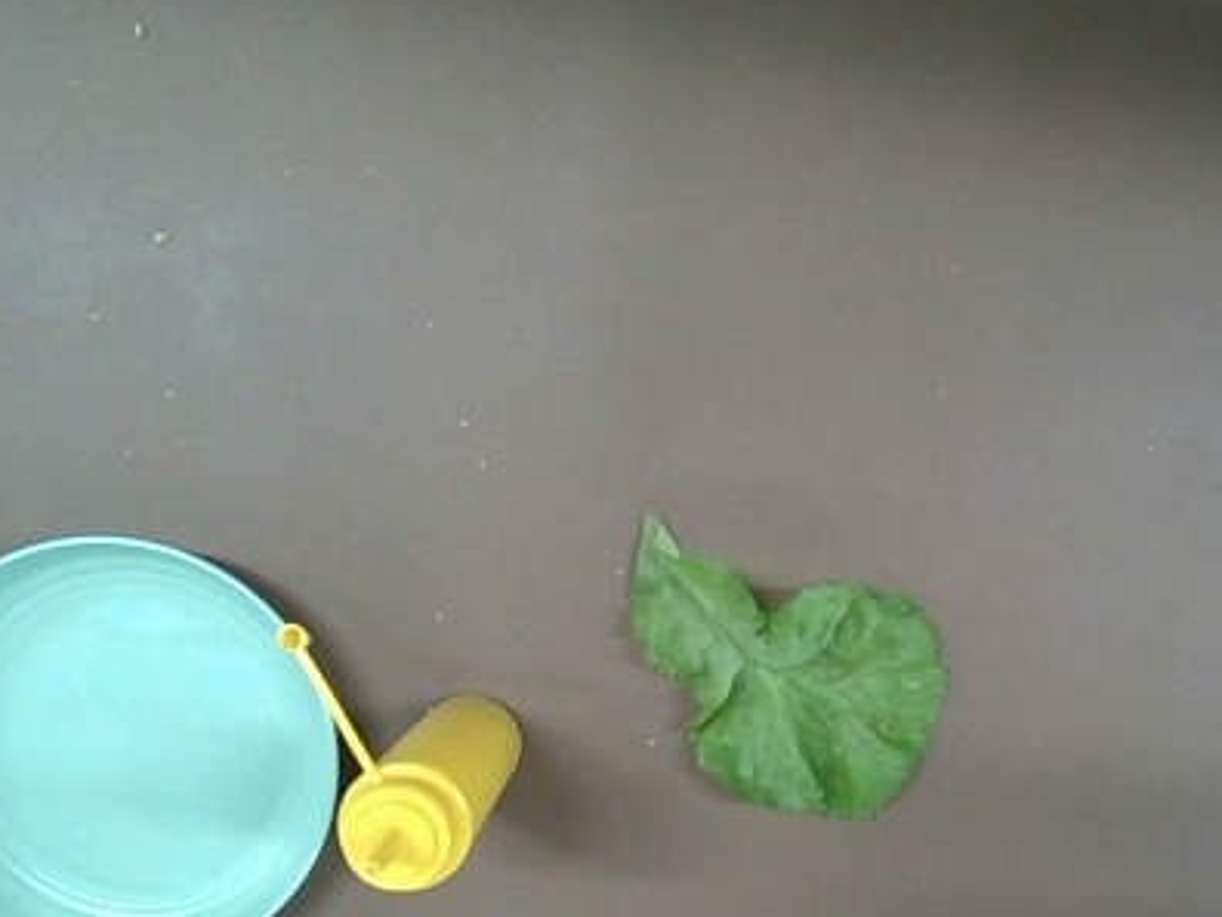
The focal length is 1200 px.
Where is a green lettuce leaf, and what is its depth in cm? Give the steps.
Position in the image: (819, 693)
Endpoints: (640, 639), (931, 732)
Size in pixels = sqrt((931 - 640)^2 + (732 - 639)^2) = 305 px
Physical size: about 14.5 cm
Distance = focal length * physical size / size in pixels = 1200 * 14.5 / 305 = 57.0 cm
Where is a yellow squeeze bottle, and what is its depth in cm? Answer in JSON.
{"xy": [421, 801], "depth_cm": 41.2}
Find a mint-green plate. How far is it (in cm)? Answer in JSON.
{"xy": [106, 733], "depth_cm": 54.8}
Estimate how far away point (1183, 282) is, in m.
0.56
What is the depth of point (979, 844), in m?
0.58
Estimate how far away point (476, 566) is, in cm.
55.4
